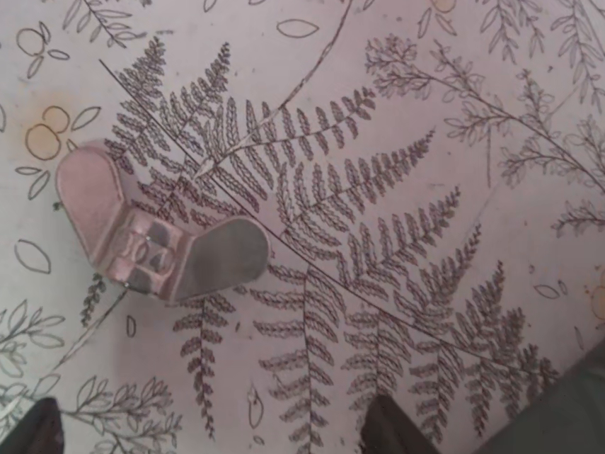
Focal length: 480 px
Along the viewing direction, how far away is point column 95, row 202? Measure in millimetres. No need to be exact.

Around 110mm.

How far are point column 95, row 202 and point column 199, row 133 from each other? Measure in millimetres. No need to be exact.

I get 33mm.

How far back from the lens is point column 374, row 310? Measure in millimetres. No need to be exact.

About 148mm.

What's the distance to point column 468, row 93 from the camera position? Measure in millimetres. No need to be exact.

It's about 157mm away.

